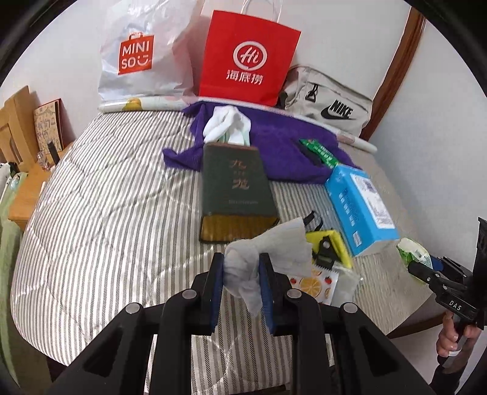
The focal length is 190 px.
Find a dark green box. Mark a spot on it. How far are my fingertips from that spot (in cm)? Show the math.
Where the fingertips would meet: pixel (240, 259), depth ≈ 13.1 cm
Dark green box: pixel (234, 191), depth ≈ 19.1 cm
Ahead = object depth - fingertip depth = 19.1 - 13.1 = 6.0 cm
Right of the fingertips ≈ -0.6 cm
Down from the fingertips ≈ -5.5 cm
Straight-line distance = √(ahead² + right² + down²) = √(6.0² + (-0.6)² + (-5.5)²) = 8.2 cm
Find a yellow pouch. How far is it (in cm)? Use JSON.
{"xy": [327, 245], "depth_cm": 23.7}
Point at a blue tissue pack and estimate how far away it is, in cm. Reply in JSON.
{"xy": [361, 210], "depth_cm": 24.4}
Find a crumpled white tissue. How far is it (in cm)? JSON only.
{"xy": [268, 249], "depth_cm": 12.9}
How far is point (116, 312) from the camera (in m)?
0.143
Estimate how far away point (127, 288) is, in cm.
16.3
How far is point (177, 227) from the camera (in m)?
0.222
